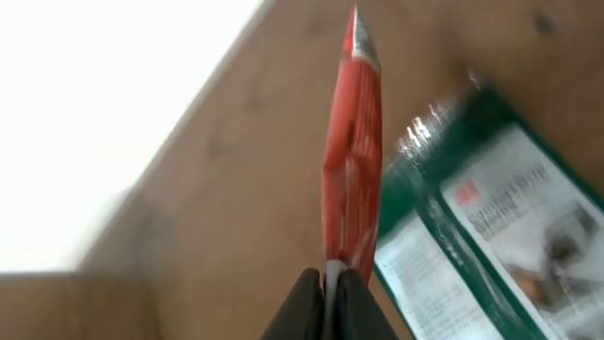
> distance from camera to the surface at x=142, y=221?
57.5cm.
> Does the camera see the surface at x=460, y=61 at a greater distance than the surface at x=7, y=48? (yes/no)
No.
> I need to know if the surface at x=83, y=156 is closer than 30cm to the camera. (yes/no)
No.
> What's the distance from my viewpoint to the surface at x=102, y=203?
66.1cm.
